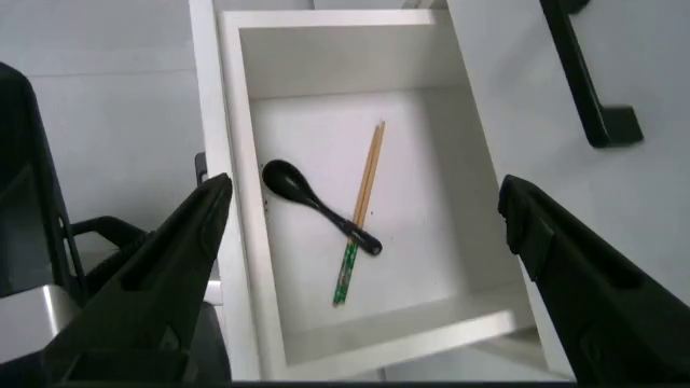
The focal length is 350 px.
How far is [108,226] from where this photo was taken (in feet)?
1.77

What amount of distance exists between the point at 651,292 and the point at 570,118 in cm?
17.5

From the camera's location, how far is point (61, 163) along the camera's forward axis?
2.491 feet

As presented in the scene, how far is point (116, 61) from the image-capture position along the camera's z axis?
0.82 metres

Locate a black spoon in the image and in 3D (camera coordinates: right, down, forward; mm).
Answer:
[314, 205], at (-31, 11, 429)

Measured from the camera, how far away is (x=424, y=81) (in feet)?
1.56

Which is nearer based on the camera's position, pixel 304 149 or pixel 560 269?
pixel 560 269

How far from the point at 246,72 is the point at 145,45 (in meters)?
0.62

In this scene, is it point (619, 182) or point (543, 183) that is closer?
point (619, 182)

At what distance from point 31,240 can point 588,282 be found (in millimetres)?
384

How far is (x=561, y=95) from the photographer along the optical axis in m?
0.22

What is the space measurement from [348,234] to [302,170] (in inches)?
3.88

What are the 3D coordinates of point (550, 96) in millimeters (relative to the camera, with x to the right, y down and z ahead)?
(138, -65, 226)

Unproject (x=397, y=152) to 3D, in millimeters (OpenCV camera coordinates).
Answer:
(77, -58, 466)

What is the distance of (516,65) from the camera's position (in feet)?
0.82

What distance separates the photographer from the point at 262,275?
0.27m

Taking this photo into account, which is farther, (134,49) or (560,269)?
(134,49)

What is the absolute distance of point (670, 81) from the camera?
162 millimetres
